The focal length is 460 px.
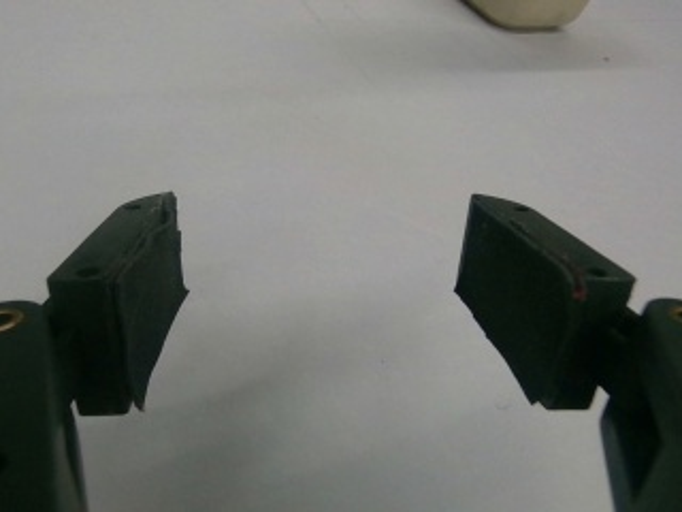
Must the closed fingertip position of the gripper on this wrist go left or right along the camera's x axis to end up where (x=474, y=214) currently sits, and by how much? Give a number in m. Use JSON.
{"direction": "right", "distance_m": 0.035}

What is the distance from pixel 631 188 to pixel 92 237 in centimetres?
24.8

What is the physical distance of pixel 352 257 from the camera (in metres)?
0.164

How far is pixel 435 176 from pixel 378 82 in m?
0.072

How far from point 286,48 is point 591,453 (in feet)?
0.736

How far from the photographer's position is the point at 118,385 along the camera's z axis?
75mm

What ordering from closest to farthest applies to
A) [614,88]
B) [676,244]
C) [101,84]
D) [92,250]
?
[92,250]
[101,84]
[676,244]
[614,88]

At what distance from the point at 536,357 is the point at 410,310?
0.224ft

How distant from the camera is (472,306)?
109 millimetres

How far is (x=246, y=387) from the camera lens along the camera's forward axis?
0.406ft

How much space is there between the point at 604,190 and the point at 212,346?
0.200 m

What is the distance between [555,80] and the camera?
301 millimetres

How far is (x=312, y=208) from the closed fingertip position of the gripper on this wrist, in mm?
68

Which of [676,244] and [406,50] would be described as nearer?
[676,244]

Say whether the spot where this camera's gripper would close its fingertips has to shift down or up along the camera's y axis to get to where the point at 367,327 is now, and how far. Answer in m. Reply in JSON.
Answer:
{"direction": "down", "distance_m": 0.027}

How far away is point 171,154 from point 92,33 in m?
0.095

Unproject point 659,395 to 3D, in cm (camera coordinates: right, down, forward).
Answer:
(4.2, 1.9, 6.5)

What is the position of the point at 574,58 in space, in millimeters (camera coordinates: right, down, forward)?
(159, -135, 332)

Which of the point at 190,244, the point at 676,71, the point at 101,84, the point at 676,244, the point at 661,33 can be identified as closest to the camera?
the point at 190,244

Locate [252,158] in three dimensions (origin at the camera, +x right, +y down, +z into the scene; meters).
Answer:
(-0.036, -0.039, 0.183)

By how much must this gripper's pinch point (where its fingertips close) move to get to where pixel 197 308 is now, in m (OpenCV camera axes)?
(-0.038, 0.020, 0.027)

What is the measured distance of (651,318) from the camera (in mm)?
76

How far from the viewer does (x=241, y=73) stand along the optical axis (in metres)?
0.221

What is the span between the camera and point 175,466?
10.7 centimetres

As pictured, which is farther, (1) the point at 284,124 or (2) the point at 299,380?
(1) the point at 284,124

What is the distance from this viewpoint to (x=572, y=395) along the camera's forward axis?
0.281ft
